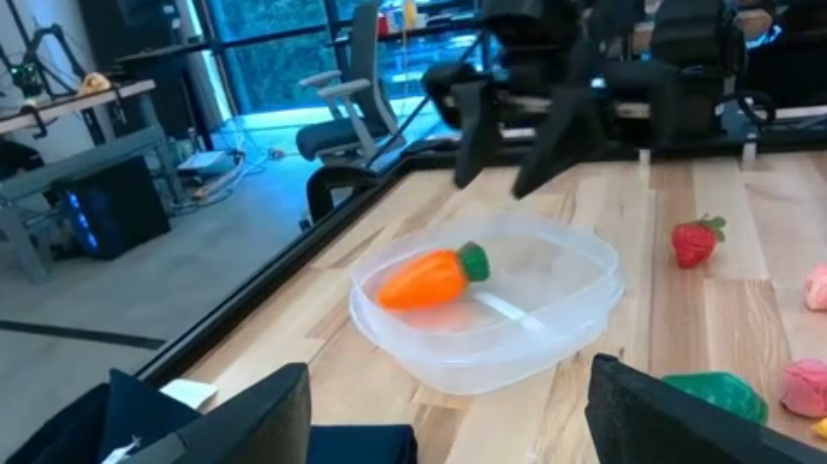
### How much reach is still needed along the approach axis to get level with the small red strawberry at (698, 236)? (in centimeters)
In the gripper's forward direction, the gap from the tips to the small red strawberry at (698, 236) measures 31.8 cm.

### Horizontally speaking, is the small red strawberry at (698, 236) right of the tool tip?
yes

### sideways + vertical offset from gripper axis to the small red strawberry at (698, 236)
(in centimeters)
Aligning the claw with the small red strawberry at (698, 236) in the gripper's frame takes 22.4 cm to the right and 5.2 cm down.

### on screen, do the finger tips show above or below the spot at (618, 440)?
In the 2D image, the finger tips are above the spot at (618, 440).

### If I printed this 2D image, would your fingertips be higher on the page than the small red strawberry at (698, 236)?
No.

